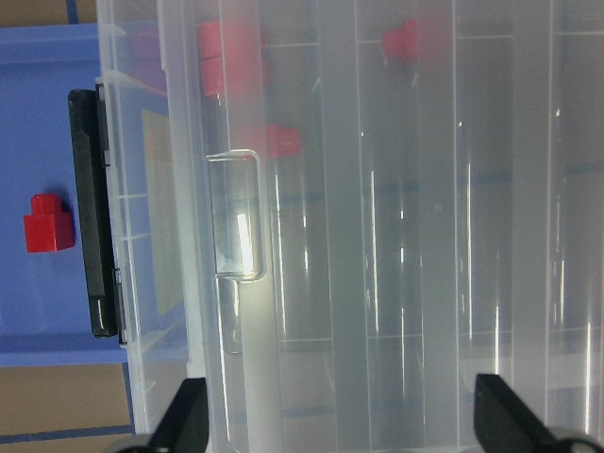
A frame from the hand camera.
> Where in the image can you see a blue tray? Format: JSON
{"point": [38, 123]}
